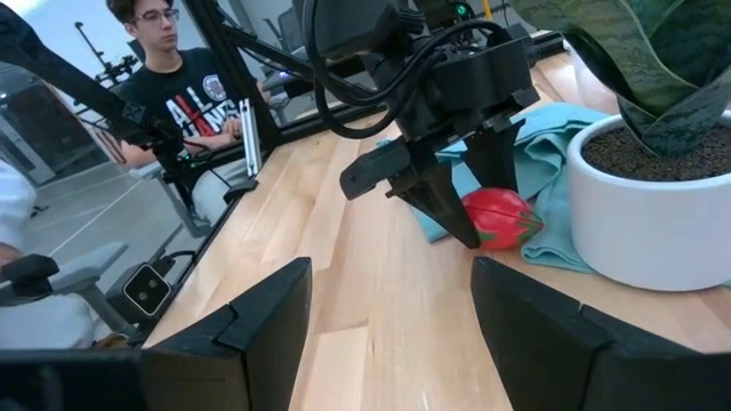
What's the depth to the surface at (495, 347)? ~0.093 m
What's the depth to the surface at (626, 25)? ~0.147 m
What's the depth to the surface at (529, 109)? ~0.491 m
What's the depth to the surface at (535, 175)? ~0.350 m
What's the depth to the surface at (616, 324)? ~0.066 m
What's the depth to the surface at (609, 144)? ~0.236 m
